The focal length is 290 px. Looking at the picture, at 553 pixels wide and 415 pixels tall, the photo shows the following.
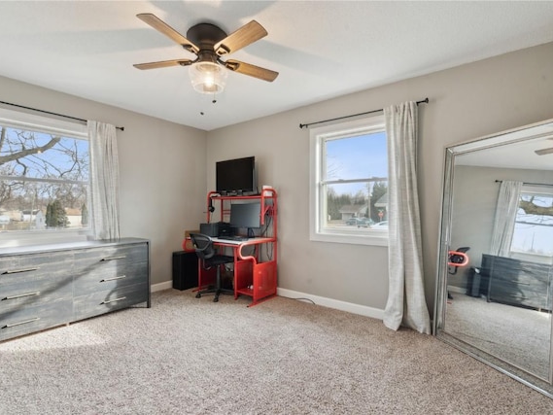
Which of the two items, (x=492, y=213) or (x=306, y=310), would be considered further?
(x=306, y=310)

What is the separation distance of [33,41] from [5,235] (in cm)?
190

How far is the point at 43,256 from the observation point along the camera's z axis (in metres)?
2.61

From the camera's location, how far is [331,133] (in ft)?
11.4

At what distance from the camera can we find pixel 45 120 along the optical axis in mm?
3106

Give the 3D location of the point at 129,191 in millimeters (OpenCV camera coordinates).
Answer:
(-1967, -209, 3811)

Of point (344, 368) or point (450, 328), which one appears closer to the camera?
point (344, 368)

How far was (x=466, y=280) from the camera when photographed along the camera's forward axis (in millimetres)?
2451

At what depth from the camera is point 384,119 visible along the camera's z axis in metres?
3.04

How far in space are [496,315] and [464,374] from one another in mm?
554

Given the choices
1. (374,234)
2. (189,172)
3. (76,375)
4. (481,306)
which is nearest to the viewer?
(76,375)

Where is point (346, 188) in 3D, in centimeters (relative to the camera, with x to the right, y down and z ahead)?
(85, -24, 348)

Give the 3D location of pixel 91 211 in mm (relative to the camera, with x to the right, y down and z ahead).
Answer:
(-2210, 46, 3398)

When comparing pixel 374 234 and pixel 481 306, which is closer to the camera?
pixel 481 306

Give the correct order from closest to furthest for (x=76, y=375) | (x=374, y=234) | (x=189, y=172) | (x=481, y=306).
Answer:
(x=76, y=375), (x=481, y=306), (x=374, y=234), (x=189, y=172)

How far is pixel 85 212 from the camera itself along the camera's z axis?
11.4 feet

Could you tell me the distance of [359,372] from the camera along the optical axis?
2.07 meters

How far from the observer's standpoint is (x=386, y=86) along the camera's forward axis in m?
3.05

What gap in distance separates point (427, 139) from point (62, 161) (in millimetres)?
3997

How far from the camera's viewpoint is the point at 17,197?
2973 mm

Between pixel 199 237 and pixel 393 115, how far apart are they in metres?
2.57

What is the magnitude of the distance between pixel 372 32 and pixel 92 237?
360 cm

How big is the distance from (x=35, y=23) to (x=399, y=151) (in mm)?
3157
